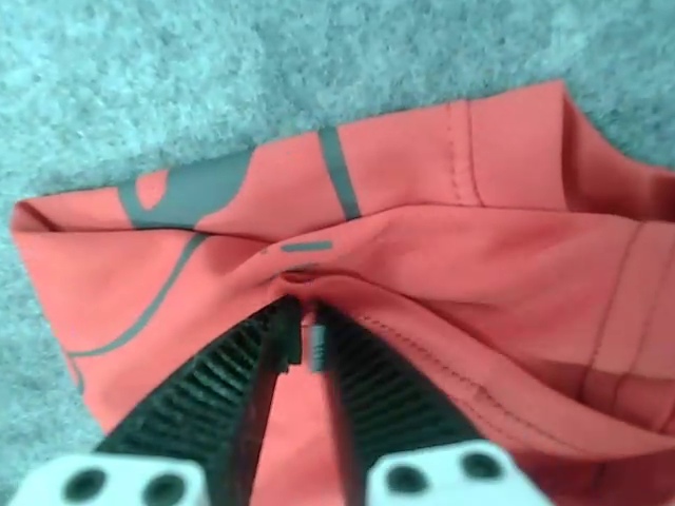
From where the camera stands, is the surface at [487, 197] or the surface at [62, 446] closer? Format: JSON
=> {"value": "surface at [487, 197]"}
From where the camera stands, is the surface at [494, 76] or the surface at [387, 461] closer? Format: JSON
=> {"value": "surface at [387, 461]"}
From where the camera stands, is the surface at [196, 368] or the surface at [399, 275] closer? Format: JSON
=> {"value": "surface at [196, 368]"}
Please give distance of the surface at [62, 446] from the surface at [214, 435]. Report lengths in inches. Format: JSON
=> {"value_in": 4.7}
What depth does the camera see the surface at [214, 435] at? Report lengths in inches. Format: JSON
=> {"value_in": 3.3}
